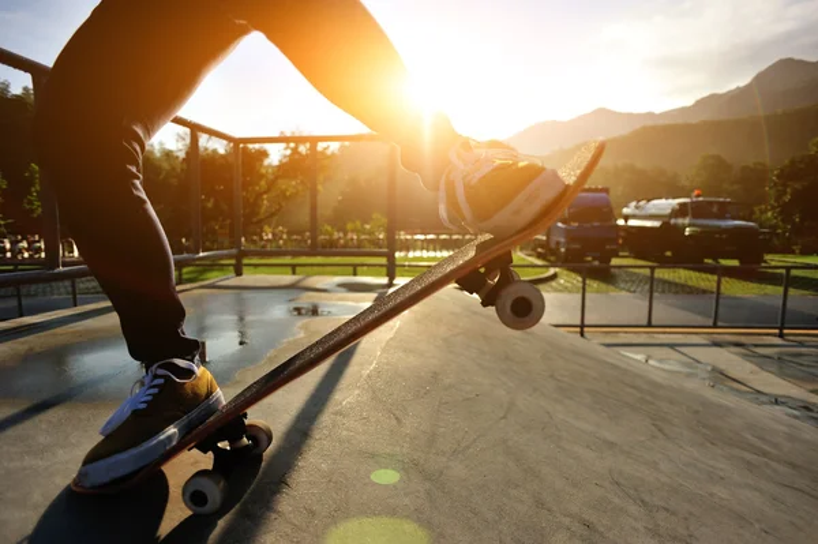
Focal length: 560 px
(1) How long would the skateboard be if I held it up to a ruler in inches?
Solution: 29.1 inches.
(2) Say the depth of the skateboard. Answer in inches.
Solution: 25.5 inches.
